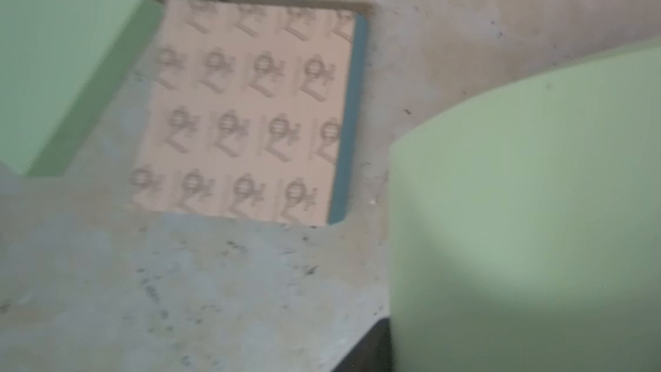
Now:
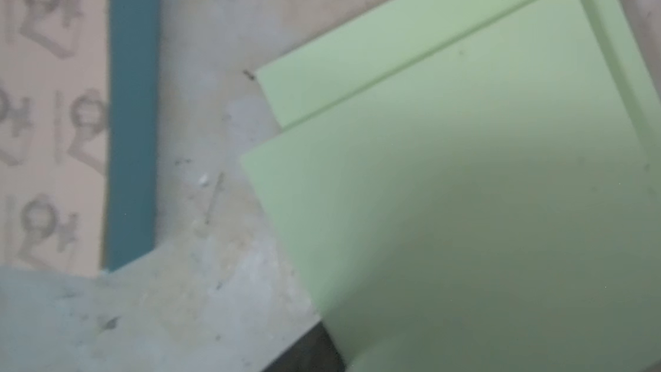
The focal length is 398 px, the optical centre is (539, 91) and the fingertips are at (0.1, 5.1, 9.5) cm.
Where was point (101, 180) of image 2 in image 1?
[332, 167]
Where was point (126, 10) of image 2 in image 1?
[353, 76]
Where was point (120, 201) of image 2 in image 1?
[338, 182]
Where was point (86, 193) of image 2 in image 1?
[323, 176]
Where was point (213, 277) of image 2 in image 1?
[377, 237]
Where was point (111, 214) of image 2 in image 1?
[335, 188]
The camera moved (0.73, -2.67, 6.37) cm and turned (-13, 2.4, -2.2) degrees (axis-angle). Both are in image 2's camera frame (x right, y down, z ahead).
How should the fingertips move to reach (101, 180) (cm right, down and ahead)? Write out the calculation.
Same point in image 1: (332, 167)
Lens distortion: small
With the camera's turn undone = (332, 167) rotated by (13, -2.4, 2.2) degrees = (313, 68)
Parallax in x = 313 − 101 = 212 px
Pixels from centre = 313 − 539 = -226 px
Depth = (focal length × move right − pixels from centre × move ahead) / parallax = (398 × 0.73 − (-226) × 6.37) / 212 = (290.54 − (-1439.62)) / 212 = 1730.16 / 212 = 8.2 cm
Right of the camera = (x − centre x) × depth / focal length = (101 − 539) × 8.2 / 398 = -9.0 cm
Down from the camera = (y − centre y) × depth / focal length = (180 − 91) × 8.2 / 398 = 1.8 cm
From the fingertips = (right, down, depth) − fingertips = (-9.0, 1.8, 8.2) − (0.1, 5.1, 9.5) = (-9.1, -3.3, -1.3) cm
Between the fingers? no
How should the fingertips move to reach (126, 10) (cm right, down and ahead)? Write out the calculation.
Same point in image 1: (353, 76)
Lens distortion: small
With the camera's turn undone = (353, 76) rotated by (13, -2.4, 2.2) degrees = (327, -26)
Parallax in x = 327 − 126 = 201 px
Pixels from centre = 327 − 539 = -212 px
Depth = (focal length × move right − pixels from centre × move ahead) / parallax = (398 × 0.73 − (-212) × 6.37) / 201 = (290.54 − (-1350.44)) / 201 = 1640.98 / 201 = 8.2 cm
Right of the camera = (x − centre x) × depth / focal length = (126 − 539) × 8.2 / 398 = -8.5 cm
Down from the camera = (y − centre y) × depth / focal length = (10 − 91) × 8.2 / 398 = -1.7 cm
From the fingertips = (right, down, depth) − fingertips = (-8.5, -1.7, 8.2) − (0.1, 5.1, 9.5) = (-8.6, -6.8, -1.3) cm
Between the fingers? no
